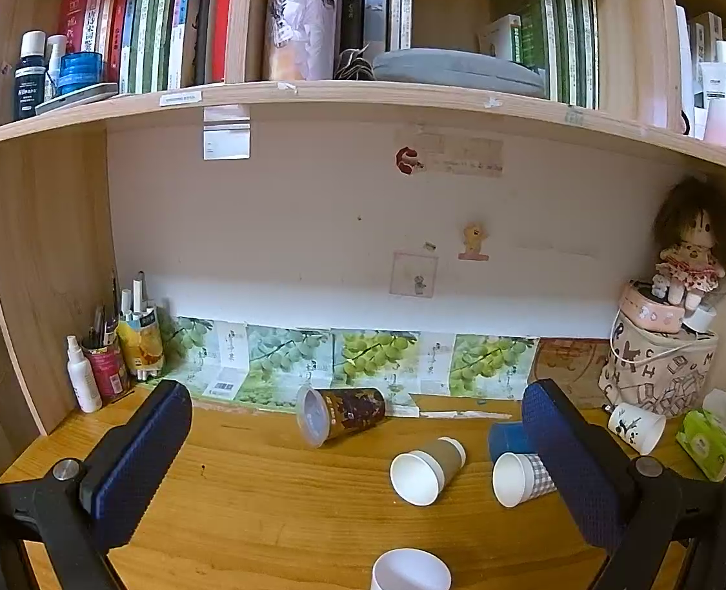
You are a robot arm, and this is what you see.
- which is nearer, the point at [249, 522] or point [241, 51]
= point [241, 51]
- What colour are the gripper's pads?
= Dark blue
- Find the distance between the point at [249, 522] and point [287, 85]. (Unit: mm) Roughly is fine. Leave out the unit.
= 448
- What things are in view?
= There are several cups on a wooden desk, books on a shelf, a doll, pen holders, a white bottle and two gripper fingers.
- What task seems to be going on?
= The gripper seems to be picking up or tidying the cups on the desk.
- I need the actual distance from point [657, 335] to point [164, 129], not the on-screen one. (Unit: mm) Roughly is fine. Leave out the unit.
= 867
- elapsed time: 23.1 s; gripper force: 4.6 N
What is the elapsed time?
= The elapsed time is 23.1 s.
